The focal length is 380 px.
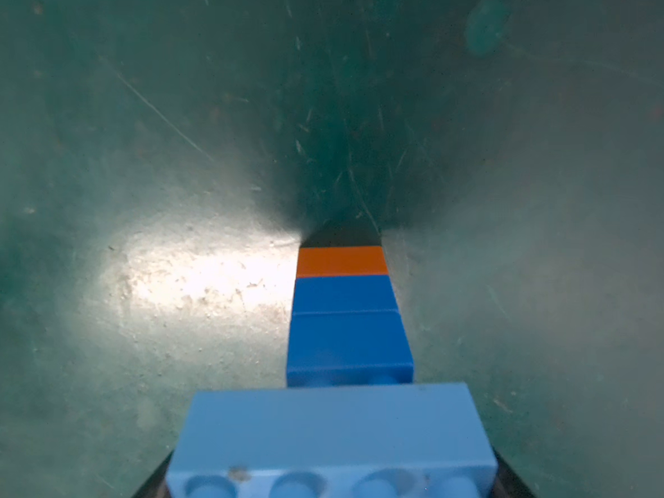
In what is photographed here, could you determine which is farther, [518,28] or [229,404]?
[518,28]

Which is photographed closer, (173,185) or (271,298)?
(173,185)

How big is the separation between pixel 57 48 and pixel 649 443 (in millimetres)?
304

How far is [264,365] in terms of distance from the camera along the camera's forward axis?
0.169 meters

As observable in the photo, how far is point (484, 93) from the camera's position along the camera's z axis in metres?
0.128

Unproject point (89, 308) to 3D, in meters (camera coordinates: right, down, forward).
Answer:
(-0.101, 0.023, 0.153)

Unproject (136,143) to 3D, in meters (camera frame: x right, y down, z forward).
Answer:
(-0.068, -0.034, 0.129)

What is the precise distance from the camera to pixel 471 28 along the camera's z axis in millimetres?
121

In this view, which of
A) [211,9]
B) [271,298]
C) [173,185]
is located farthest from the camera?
[271,298]

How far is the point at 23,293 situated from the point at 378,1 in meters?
0.169

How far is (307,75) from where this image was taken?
12.3cm

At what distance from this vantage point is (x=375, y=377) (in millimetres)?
95

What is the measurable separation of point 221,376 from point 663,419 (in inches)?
8.53

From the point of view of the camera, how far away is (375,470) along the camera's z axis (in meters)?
0.070

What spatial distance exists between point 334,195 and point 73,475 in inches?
7.72

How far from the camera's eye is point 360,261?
0.443ft

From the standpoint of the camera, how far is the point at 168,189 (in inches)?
5.33

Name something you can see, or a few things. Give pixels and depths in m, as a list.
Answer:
- long light blue brick [332,440]: 0.074 m
- partial spoon [349,318]: 0.109 m
